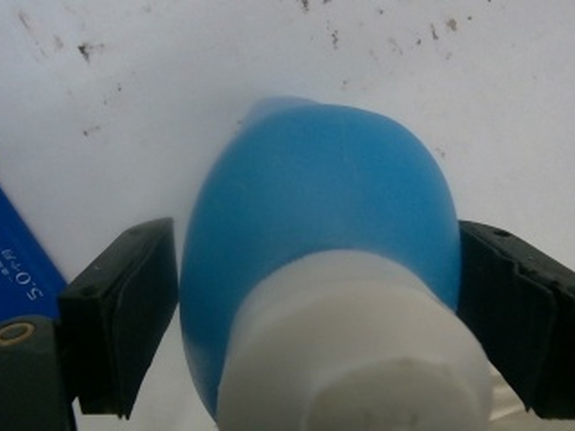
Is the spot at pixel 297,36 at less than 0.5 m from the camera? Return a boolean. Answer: true
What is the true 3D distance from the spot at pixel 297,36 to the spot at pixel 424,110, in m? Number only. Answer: 0.08
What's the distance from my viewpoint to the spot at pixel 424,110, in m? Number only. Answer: 0.22
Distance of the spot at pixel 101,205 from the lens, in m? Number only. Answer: 0.22
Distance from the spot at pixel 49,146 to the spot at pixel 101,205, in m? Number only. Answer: 0.04
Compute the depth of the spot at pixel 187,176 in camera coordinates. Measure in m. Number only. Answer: 0.22
